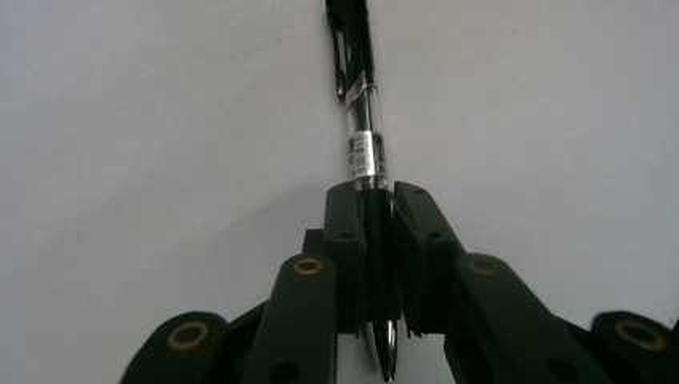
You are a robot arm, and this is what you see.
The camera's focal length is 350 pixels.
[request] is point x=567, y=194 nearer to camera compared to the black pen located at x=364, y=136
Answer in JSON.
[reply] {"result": false}
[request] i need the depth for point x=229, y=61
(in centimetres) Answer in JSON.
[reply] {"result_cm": 12.7}
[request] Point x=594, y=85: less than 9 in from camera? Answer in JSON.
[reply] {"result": true}
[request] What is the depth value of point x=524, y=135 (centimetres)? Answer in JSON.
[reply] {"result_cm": 13.1}
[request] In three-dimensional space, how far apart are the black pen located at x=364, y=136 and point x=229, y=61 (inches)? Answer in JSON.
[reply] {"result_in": 2.6}
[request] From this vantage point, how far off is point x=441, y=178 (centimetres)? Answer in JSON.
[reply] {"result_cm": 12.2}
